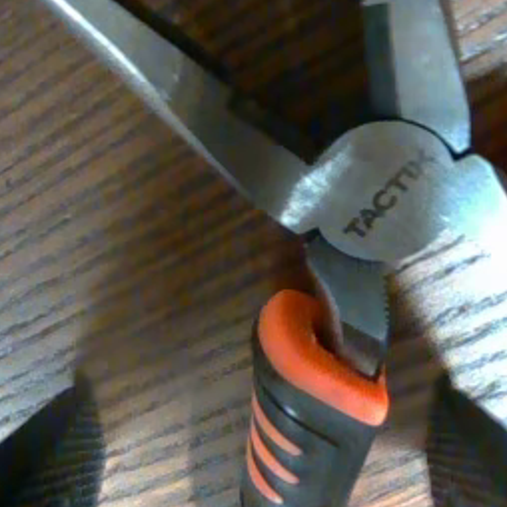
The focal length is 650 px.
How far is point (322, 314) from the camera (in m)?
0.080
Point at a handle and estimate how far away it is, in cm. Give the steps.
Position in the image: (318, 406)
Edge pixels: (252, 416), (378, 425)
Apparent span = sqrt((378 - 252)^2 + (425 - 416)^2) = 126 px
Physical span ≈ 1.5 cm
Distance from the camera = focal length * physical span / apparent span = 650 * 1.5 / 126 = 7.7 cm
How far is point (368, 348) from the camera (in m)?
0.076
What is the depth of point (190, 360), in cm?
9.3
